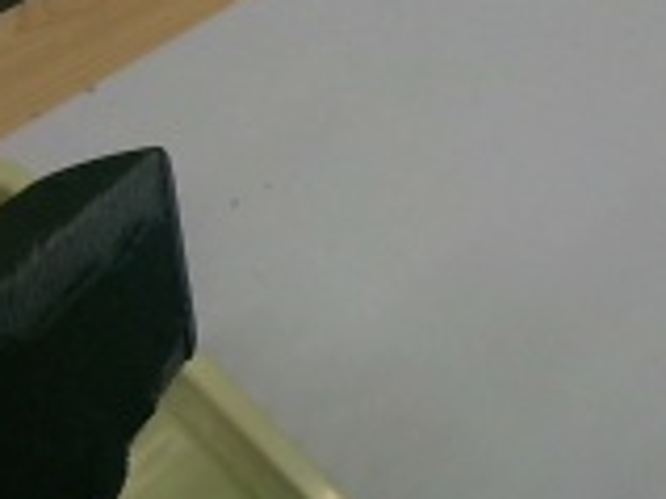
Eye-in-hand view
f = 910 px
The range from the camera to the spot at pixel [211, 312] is 310 millimetres.
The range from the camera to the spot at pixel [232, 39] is 389 millimetres.
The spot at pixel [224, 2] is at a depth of 432 millimetres.
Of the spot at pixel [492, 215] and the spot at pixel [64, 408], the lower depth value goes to the spot at pixel [64, 408].
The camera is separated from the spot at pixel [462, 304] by 290 millimetres.
